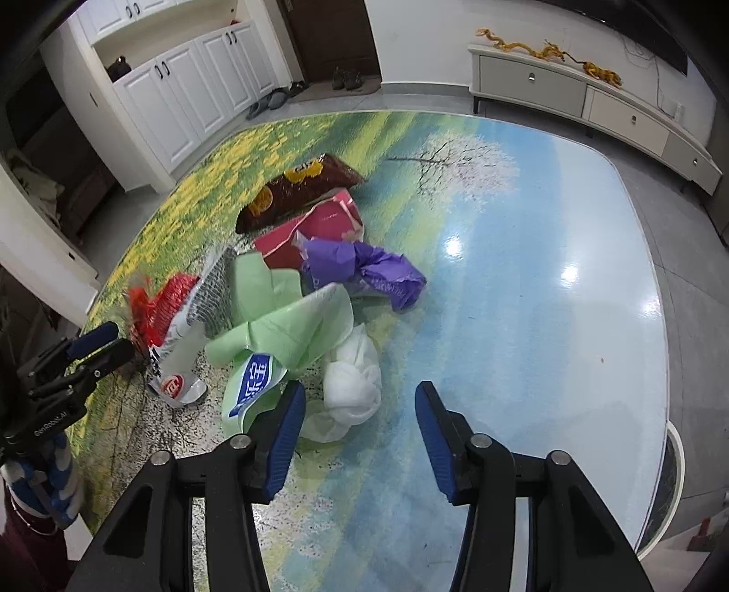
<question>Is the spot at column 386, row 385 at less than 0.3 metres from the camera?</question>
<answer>Yes.</answer>
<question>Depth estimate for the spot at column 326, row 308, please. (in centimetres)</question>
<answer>The camera is 12 centimetres from the spot at column 326, row 308.</answer>
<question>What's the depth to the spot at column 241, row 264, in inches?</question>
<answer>That's 5 inches.</answer>
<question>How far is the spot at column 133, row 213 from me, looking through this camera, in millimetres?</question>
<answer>Estimated at 1496 millimetres.</answer>
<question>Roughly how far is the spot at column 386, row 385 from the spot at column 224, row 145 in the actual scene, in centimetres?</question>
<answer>It comes to 46 centimetres.</answer>
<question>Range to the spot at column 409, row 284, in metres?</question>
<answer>Its depth is about 0.14 metres.</answer>
